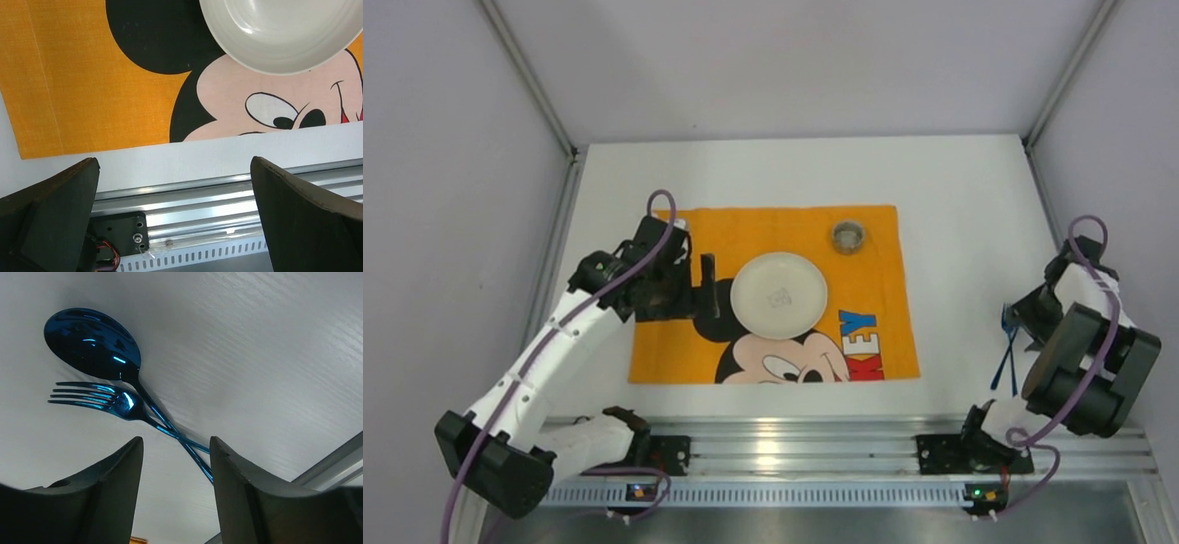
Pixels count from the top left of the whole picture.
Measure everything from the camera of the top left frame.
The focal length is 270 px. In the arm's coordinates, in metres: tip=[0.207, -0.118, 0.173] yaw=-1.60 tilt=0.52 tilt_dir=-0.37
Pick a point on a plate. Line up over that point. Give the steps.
Plate: at (288, 14)
Spot straight below the gripper: (148, 94)
Offset right in the image ≈ 0.151 m
Offset up in the image ≈ 0.081 m
Image right, in the arm's axes = (cos(yaw), sin(yaw)) = (cos(-1.60), sin(-1.60)) = (-0.029, -1.000)
Image up, in the arm's axes = (-sin(yaw), cos(yaw)) = (1.000, -0.029)
Move = offset right × image right + offset up × image up = 0.151 × (-0.029, -1.000) + 0.081 × (1.000, -0.029) = (0.077, -0.153) m
Target = tip + move = (0.207, -0.118) + (0.077, -0.153) = (0.284, -0.271) m
Distance to move = √(0.077² + (-0.153)²) = 0.171 m
Lined up already (within 0.02 m)? 0.171 ≥ 0.02, so no
